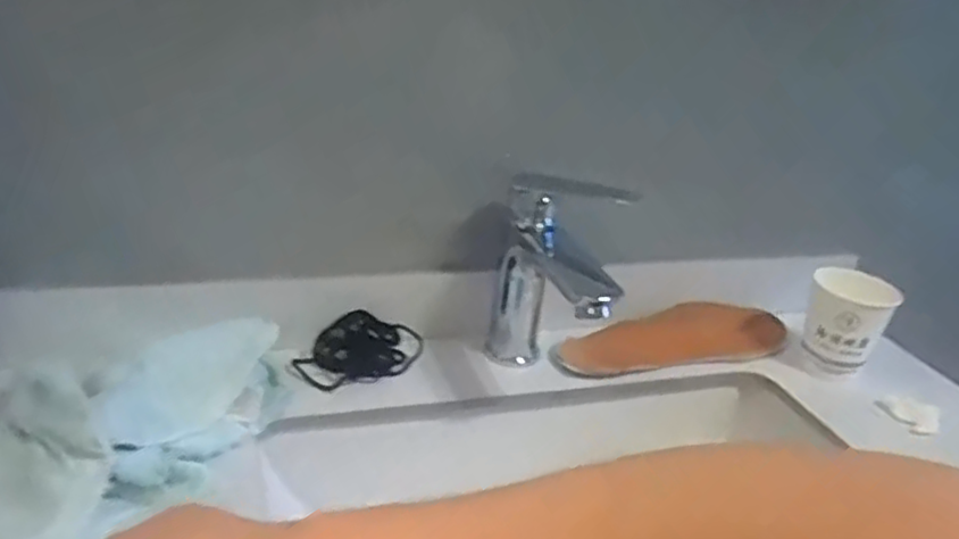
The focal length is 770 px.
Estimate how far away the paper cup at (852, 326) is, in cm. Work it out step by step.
Edge pixels: (875, 276), (820, 367)
Real size: about 9.8 cm
Size in pixels = sqrt((875 - 820)^2 + (367 - 276)^2) = 106 px
Distance from the camera = focal length * real size / size in pixels = 770 * 9.8 / 106 = 71.2 cm
